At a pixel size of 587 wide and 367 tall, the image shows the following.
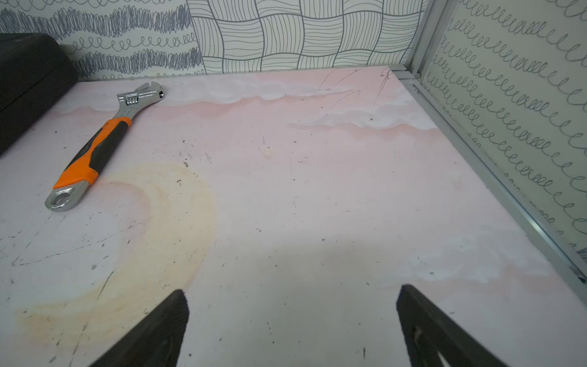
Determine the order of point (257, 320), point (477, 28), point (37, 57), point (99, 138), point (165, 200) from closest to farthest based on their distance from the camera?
point (257, 320) < point (165, 200) < point (99, 138) < point (37, 57) < point (477, 28)

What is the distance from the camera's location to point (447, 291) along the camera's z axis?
0.550 ft

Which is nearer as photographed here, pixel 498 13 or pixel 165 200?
pixel 165 200

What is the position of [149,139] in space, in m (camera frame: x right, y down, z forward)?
(-0.173, -0.050, 0.258)

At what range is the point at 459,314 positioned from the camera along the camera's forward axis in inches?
6.26

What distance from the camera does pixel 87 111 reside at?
288 mm

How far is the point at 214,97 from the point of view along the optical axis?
12.37 inches

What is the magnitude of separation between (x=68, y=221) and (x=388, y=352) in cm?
27.5

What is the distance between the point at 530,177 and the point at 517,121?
0.220ft

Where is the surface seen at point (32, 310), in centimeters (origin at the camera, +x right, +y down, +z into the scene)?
(-18.3, 8.3, 15.2)

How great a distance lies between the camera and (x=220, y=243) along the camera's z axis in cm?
18.5

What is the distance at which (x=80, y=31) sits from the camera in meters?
0.319

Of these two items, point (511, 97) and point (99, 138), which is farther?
point (511, 97)

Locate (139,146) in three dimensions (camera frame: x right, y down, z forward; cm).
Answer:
(-18.0, -4.0, 25.1)

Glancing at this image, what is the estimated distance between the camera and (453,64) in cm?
36.1

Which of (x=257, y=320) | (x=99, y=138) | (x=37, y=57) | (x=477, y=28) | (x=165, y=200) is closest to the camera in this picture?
(x=257, y=320)

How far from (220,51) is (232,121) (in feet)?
0.542

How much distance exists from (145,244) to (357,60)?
426 millimetres

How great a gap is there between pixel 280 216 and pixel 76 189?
19.2 centimetres

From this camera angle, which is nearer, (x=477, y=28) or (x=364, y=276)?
(x=364, y=276)

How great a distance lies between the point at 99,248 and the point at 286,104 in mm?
251

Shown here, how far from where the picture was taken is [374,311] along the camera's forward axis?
0.159m

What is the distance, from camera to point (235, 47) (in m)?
0.364
